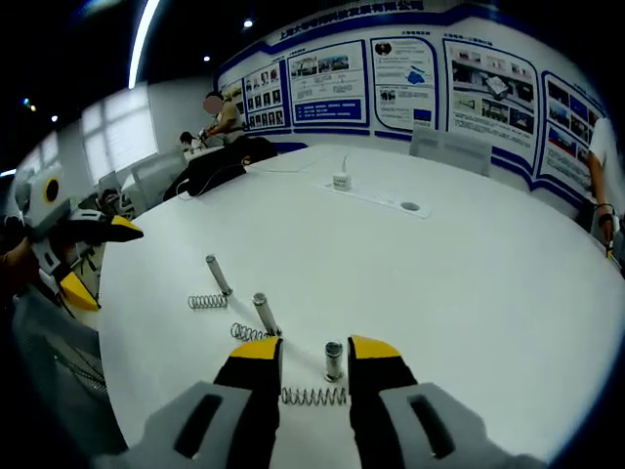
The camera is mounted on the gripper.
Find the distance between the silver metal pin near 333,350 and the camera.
roughly 0.119 m
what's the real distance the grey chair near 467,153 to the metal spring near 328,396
roughly 1.057 m
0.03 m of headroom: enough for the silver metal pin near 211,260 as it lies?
no
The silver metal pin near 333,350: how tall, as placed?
roughly 0.057 m
